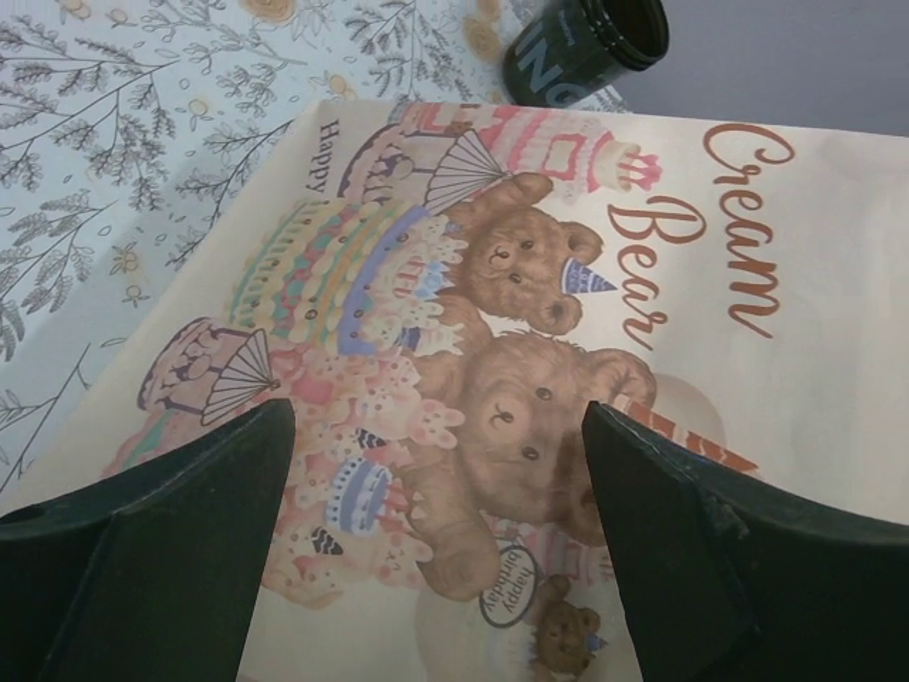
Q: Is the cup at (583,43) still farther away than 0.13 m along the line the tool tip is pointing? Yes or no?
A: Yes.
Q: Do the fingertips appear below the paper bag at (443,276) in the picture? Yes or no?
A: Yes.
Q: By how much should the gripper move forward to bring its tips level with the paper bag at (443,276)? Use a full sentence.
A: Looking down the gripper's axis, the fingertips are behind the paper bag at (443,276) by 5.6 cm.
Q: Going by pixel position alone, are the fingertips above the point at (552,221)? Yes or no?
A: No.
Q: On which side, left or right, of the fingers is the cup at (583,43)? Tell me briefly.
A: Measured against the claw, the cup at (583,43) lies right.
